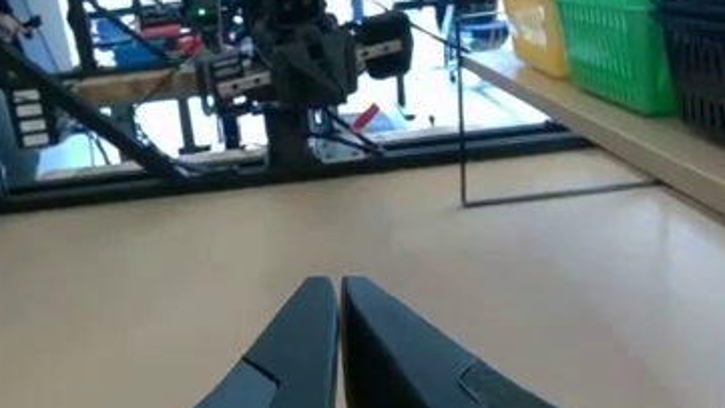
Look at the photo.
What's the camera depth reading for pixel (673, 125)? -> around 32.4 centimetres
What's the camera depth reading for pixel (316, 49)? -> around 56.5 centimetres
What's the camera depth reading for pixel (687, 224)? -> around 55.8 centimetres
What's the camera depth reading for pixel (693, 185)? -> around 26.6 centimetres
